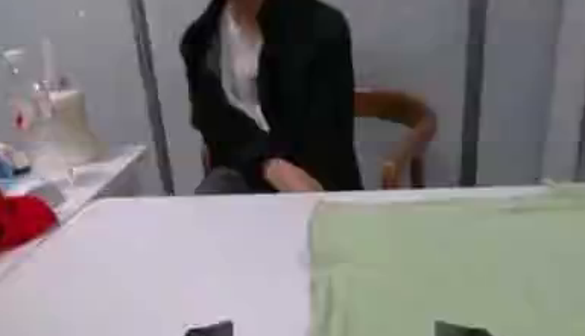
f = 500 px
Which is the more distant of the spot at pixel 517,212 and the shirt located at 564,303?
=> The spot at pixel 517,212.
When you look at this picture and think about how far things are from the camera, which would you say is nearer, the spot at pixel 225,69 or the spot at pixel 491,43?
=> The spot at pixel 225,69.
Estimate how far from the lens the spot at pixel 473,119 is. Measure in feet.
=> 6.4 feet.
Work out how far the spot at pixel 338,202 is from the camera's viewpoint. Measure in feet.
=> 2.4 feet.
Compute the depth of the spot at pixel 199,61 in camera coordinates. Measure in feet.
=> 4.0 feet.
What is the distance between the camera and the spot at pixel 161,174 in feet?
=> 7.2 feet.
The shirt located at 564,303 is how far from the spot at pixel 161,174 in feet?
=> 6.2 feet.
